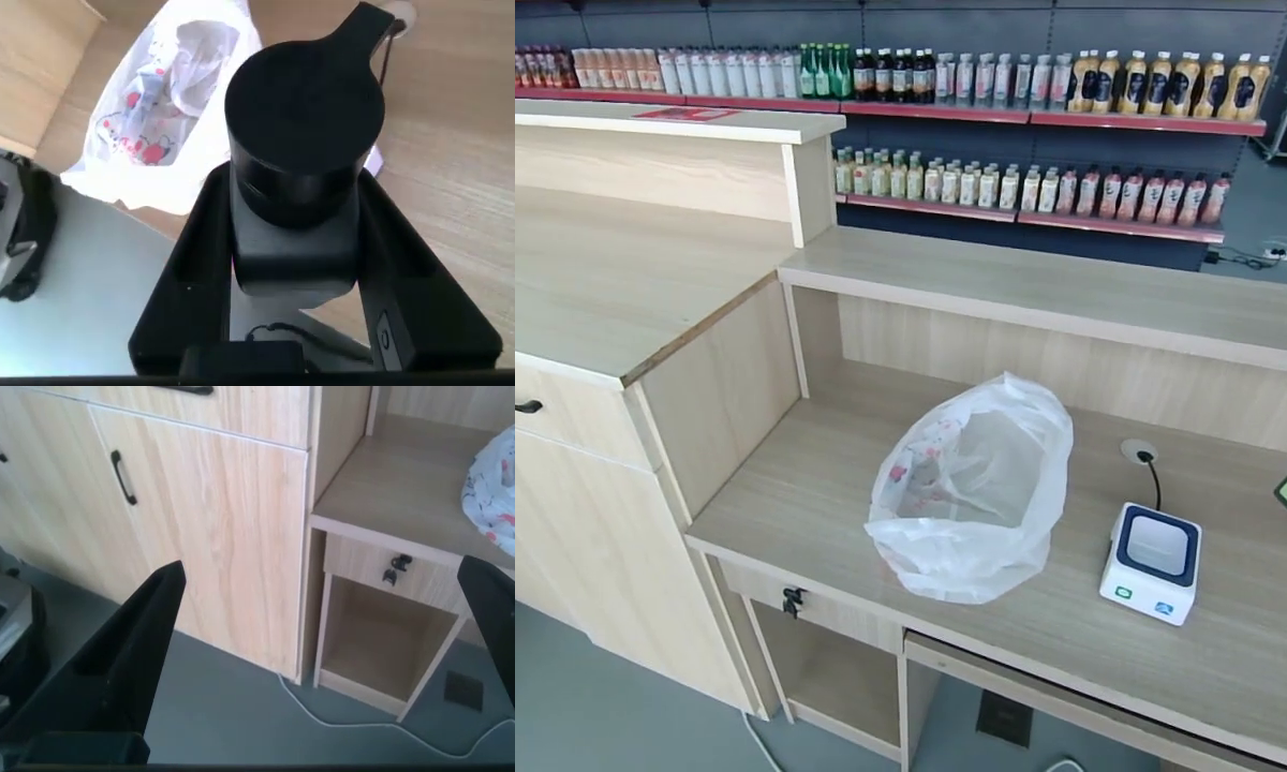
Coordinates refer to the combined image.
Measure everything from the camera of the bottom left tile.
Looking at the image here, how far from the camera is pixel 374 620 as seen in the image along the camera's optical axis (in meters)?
1.098

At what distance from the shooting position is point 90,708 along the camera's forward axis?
0.251 feet

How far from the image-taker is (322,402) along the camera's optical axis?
49.1 cm

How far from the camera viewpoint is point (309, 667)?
1.074 metres

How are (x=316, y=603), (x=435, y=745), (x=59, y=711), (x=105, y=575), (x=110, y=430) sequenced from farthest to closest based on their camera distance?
(x=105, y=575), (x=435, y=745), (x=316, y=603), (x=110, y=430), (x=59, y=711)

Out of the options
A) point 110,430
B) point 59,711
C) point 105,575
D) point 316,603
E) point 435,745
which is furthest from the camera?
point 105,575

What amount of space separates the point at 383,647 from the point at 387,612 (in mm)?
127

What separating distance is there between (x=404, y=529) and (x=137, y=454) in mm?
515

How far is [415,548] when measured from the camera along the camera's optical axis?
0.550 meters

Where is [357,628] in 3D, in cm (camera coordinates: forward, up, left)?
(108.4, -15.9, -31.5)

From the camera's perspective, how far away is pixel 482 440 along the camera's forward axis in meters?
0.744

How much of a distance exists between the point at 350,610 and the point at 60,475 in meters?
0.876

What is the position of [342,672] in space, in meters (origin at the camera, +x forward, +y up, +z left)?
(1.004, -0.272, -0.251)

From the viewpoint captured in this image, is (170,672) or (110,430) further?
(170,672)

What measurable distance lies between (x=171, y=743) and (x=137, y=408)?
85.6cm

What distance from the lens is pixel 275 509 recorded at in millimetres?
633

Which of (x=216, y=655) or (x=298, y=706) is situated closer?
(x=298, y=706)

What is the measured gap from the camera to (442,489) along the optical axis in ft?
2.074

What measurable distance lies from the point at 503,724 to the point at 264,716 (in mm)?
702

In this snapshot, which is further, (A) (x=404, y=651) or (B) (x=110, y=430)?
(A) (x=404, y=651)

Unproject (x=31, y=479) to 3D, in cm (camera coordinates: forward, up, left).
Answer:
(94.9, 25.1, 56.8)

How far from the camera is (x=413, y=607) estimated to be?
111.3 cm

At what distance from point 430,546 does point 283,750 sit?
728 mm
